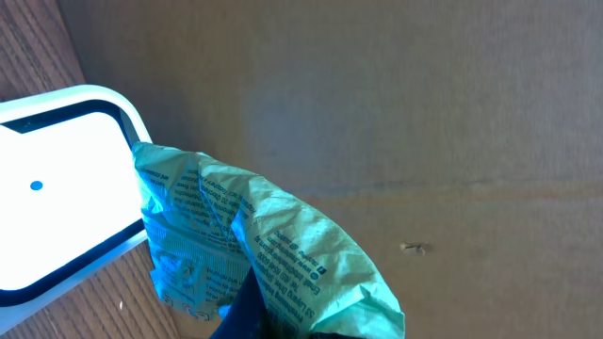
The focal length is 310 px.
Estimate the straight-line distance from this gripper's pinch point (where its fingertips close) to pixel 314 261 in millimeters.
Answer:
25

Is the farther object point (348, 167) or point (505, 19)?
point (348, 167)

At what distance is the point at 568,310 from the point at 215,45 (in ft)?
0.891

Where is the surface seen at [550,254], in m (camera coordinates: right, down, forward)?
(0.142, 0.049, 0.171)

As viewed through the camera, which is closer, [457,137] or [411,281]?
[457,137]

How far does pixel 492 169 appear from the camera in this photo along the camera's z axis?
169 mm

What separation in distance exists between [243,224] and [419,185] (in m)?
0.135

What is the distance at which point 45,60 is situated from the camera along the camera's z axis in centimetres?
20.5

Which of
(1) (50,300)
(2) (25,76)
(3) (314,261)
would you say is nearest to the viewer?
(3) (314,261)

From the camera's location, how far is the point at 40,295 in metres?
0.132

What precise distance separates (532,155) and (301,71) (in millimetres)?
138

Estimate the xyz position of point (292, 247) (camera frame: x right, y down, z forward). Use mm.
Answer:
(-2, 20, 75)

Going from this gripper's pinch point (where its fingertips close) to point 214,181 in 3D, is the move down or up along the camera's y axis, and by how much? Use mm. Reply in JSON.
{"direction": "up", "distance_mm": 31}

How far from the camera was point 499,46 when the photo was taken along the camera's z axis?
154 millimetres

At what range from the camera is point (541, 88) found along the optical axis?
15.2cm

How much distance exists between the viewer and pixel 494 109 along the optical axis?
162 mm

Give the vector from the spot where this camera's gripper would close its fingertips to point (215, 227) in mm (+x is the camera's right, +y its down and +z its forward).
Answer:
(-26, -16, 3)

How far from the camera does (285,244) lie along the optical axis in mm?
76

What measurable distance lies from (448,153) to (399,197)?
3.9cm

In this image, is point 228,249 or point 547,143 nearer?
point 228,249

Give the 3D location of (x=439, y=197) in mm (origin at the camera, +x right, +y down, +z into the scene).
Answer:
(85, 18, 183)

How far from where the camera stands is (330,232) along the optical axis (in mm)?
81

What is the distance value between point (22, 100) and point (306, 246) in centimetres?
13.8

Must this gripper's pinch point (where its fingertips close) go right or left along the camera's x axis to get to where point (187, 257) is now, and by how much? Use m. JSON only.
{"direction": "left", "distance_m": 0.039}

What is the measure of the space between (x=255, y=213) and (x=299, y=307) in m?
0.028

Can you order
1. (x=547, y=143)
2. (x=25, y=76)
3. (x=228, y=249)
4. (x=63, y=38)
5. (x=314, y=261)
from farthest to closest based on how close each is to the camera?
(x=63, y=38) > (x=25, y=76) > (x=547, y=143) > (x=228, y=249) > (x=314, y=261)

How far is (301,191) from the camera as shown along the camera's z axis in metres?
0.215
